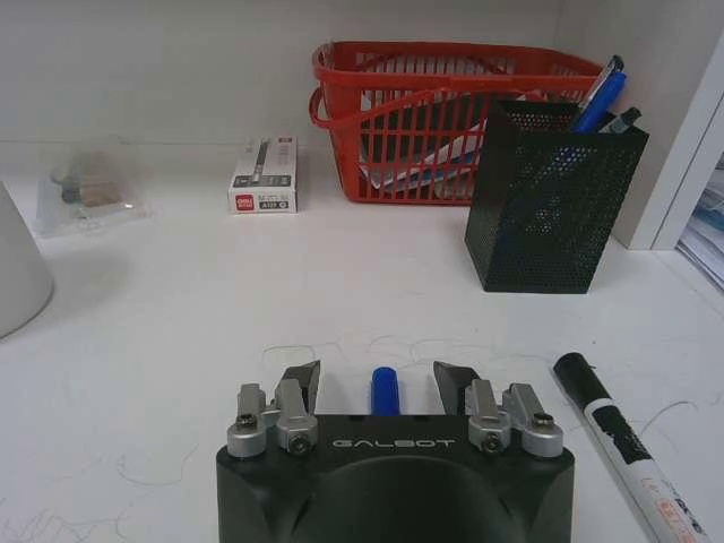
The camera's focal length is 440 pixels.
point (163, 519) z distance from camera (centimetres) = 17.4
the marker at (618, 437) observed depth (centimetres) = 19.3
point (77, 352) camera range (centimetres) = 24.7
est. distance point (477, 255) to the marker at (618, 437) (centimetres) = 15.6
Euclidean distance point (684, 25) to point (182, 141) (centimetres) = 49.5
